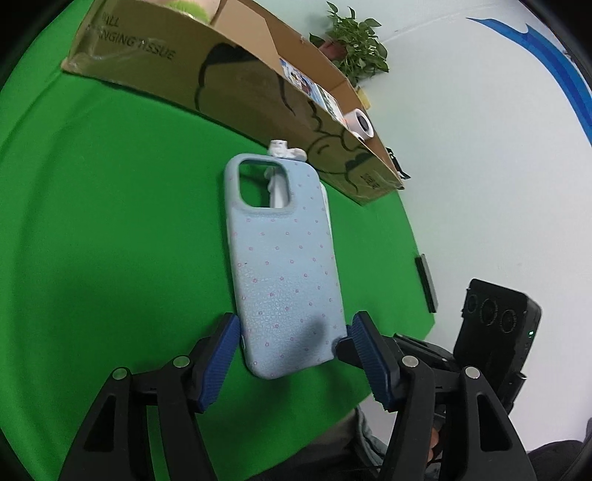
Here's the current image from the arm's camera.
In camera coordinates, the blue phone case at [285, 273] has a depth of 14.1 centimeters.
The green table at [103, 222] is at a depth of 8.6 centimeters.
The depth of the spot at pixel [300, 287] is 14.5 centimeters.
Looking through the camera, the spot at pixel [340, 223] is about 27.4 centimeters away.
